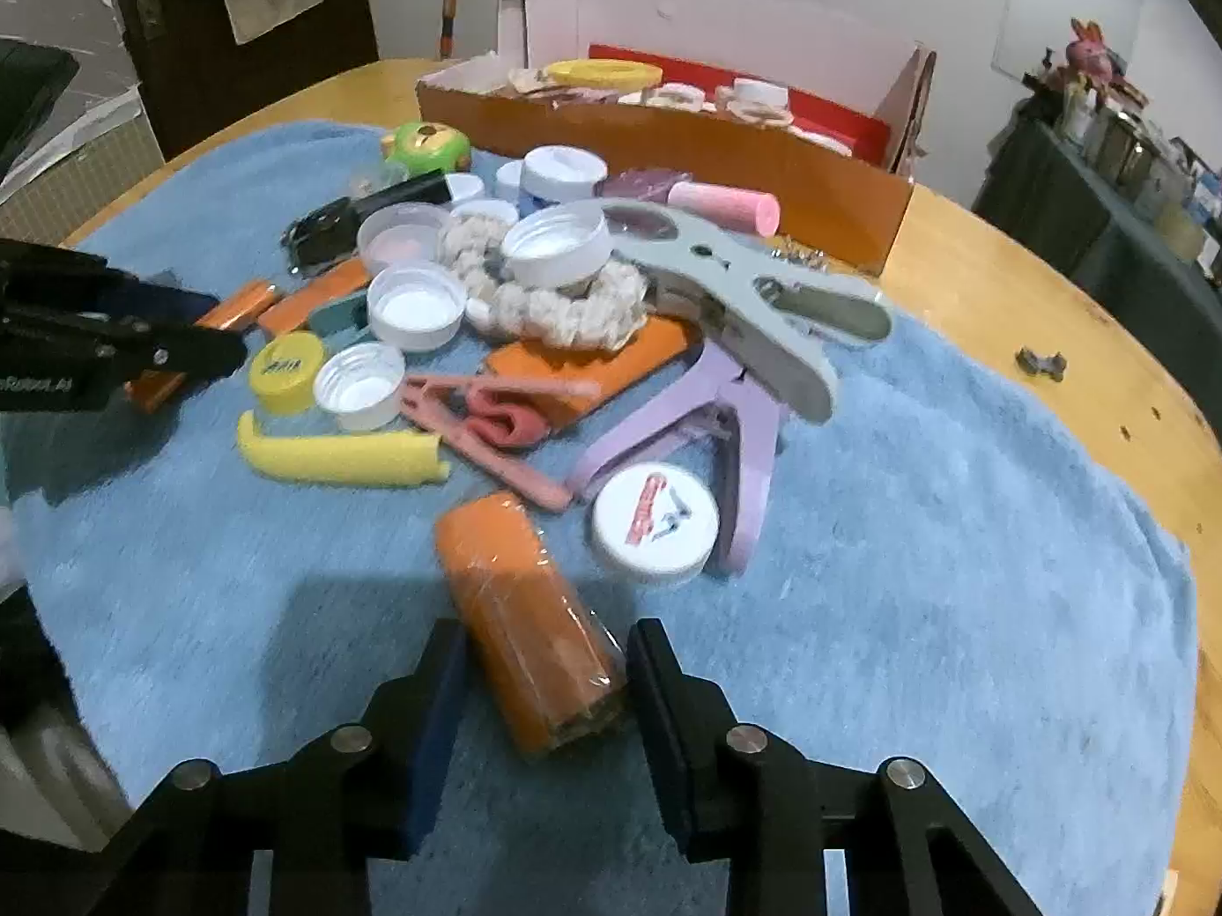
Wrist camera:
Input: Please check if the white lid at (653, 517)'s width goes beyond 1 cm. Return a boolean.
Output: true
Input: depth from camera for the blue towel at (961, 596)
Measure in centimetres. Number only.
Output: 12.2
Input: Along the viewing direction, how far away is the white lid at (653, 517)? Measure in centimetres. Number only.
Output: 12.8
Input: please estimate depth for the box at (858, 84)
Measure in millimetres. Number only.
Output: 258
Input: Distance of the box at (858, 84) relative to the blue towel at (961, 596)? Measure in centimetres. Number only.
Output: 37.1
